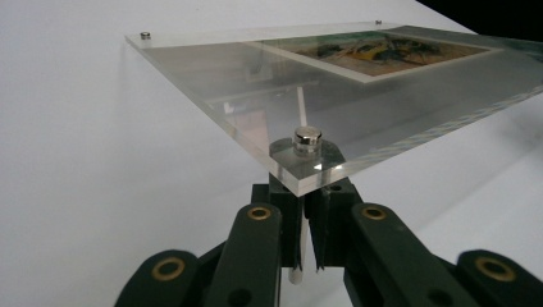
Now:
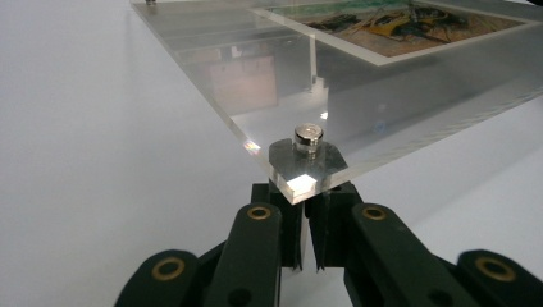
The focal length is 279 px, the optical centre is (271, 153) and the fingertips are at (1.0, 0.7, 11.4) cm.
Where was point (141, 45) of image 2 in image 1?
[135, 75]
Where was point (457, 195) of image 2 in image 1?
[428, 217]
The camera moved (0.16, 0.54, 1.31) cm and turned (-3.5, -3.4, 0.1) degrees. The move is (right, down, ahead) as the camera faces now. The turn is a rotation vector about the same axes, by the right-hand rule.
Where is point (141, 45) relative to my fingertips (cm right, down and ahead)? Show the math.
In image 1: (135, 75)
Lens distortion: small
Without the rotation = (135, 75) rotated by (3.5, 3.4, -0.1) degrees = (152, 59)
Disparity in y = 59 − 45 = 14 px
Pixels from centre = 59 − 153 = -94 px
Depth = (focal length × move down − pixels from centre × move ahead) ÷ disparity = (279 × 0.54 − (-94) × 1.31) ÷ 14 = (150.66 − (-123.14)) ÷ 14 = 273.8 ÷ 14 = 19.6 cm
Right of the camera = (x − centre x) × depth ÷ focal length = (141 − 271) × 19.6 ÷ 279 = -9.1 cm
Down from the camera = (y − centre y) × depth ÷ focal length = (45 − 153) × 19.6 ÷ 279 = -7.6 cm
From the fingertips = (right, down, depth) − fingertips = (-9.1, -7.6, 19.6) − (1.0, 0.7, 11.4) = (-10.1, -8.3, 8.2) cm
Between the fingers? no
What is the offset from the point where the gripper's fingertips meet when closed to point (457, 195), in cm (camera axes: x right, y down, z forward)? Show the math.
In image 1: (428, 217)
Lens distortion: small
Without the rotation = (428, 217) rotated by (3.5, 3.4, -0.1) degrees = (449, 201)
Disparity in x = 449 − 457 = -8 px, too small to triangulate
Depth ≈ 15.7 cm
Right of the camera = (x − centre x) × depth ÷ focal length = (457 − 271) × 15.7 ÷ 279 = 10.5 cm
Down from the camera = (y − centre y) × depth ÷ focal length = (195 − 153) × 15.7 ÷ 279 = 2.4 cm
From the fingertips = (right, down, depth) − fingertips = (10.5, 2.4, 15.7) − (1.0, 0.7, 11.4) = (9.5, 1.7, 4.3) cm
Between the fingers? no
